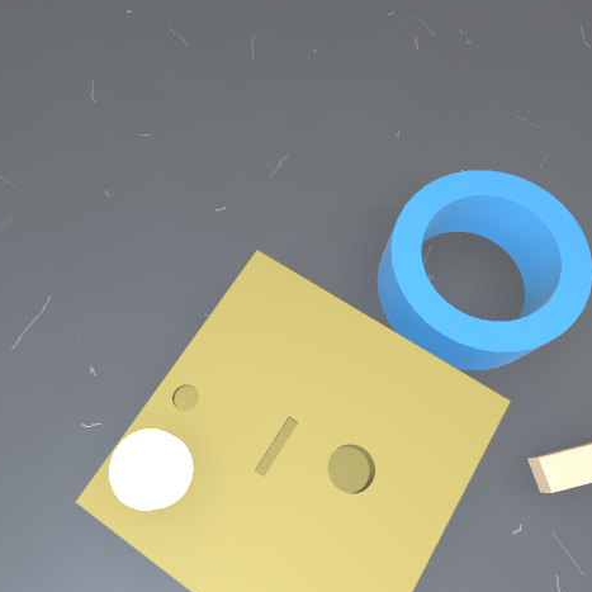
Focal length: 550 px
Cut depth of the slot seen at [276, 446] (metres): 0.006
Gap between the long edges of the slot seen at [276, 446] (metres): 0.005
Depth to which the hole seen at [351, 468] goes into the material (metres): 0.017
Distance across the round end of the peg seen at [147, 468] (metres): 0.034
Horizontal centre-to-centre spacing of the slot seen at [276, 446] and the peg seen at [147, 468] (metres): 0.057
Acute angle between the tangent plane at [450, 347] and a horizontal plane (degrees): 90
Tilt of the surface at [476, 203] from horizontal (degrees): 90
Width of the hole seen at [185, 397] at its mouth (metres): 0.013
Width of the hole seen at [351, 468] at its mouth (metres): 0.022
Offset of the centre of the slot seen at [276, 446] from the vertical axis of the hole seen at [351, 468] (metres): 0.036
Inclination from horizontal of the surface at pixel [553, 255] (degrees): 89
